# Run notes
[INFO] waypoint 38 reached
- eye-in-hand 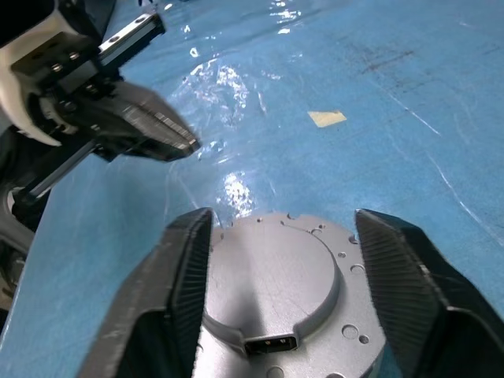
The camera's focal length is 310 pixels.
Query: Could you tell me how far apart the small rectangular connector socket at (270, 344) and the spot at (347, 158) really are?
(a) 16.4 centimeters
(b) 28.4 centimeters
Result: (a)
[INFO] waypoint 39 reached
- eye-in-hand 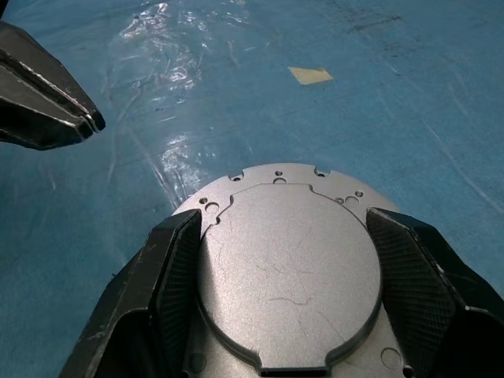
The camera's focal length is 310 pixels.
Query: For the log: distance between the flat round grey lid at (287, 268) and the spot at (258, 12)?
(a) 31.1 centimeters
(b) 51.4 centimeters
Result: (a)
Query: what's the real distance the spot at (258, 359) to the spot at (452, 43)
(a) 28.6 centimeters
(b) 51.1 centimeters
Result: (a)
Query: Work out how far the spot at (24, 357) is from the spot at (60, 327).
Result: 1.6 centimeters
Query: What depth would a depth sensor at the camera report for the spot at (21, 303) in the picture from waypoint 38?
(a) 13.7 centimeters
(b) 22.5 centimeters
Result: (b)
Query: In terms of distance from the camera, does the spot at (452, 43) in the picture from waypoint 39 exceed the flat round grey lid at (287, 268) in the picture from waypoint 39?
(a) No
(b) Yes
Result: (b)
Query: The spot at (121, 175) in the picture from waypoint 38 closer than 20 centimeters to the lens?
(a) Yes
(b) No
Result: (b)
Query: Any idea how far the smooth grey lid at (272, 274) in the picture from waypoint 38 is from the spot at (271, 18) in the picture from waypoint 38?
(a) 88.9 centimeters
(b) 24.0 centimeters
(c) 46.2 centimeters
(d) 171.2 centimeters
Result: (c)
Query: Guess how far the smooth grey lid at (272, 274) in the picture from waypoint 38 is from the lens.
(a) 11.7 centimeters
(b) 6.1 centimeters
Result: (a)
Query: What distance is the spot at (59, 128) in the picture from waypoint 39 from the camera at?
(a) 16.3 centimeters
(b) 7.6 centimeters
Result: (b)
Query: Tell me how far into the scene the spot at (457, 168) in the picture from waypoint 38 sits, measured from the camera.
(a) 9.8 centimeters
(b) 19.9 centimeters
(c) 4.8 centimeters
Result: (b)
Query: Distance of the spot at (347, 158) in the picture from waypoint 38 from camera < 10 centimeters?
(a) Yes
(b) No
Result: (b)
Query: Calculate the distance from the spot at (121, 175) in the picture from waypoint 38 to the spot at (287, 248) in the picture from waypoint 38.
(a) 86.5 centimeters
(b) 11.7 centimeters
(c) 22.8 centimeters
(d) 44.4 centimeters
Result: (c)
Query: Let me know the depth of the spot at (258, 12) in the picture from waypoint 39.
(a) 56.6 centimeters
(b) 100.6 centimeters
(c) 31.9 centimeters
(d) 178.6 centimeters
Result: (c)
